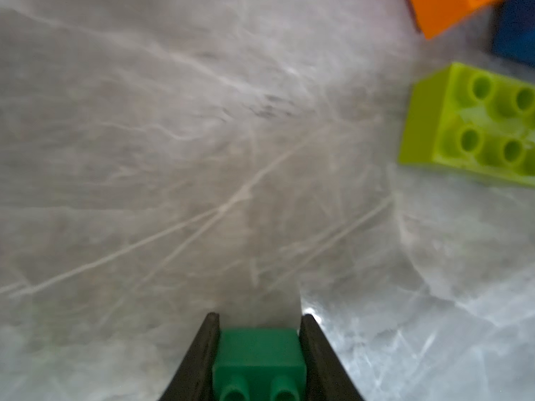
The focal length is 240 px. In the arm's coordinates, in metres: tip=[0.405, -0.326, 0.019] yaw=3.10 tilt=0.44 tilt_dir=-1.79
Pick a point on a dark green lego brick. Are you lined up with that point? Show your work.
Dark green lego brick: pixel (258, 367)
Spot straight below the gripper: (258, 328)
Gap right in the picture ≈ -0.002 m
Gap up in the picture ≈ -0.001 m
Picture right, in the arm's axes = (cos(yaw), sin(yaw)) = (cos(3.10), sin(3.10)) = (-0.999, 0.042)
Picture up, in the arm's axes = (-sin(yaw), cos(yaw)) = (-0.042, -0.999)
Move = gap right × picture right + gap up × picture up = -0.002 × (-0.999, 0.042) + (-0.001) × (-0.042, -0.999) = (0.002, 0.001) m
New position = tip + move = (0.405, -0.326) + (0.002, 0.001) = (0.407, -0.325) m
Distance to move = √(0.002² + 0.001²) = 0.002 m
Lined up (within 0.02 m)? 0.002 < 0.02, so yes
